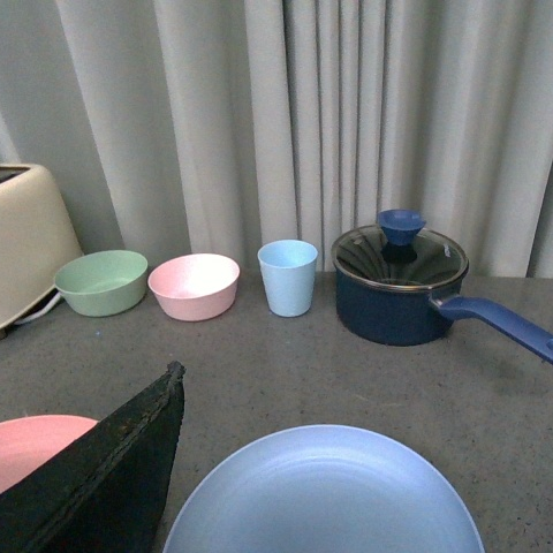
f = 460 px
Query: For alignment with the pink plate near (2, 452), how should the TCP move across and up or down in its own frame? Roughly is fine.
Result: left 11 inches, down 10 inches
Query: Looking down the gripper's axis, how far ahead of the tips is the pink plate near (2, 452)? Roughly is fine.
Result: about 7 inches
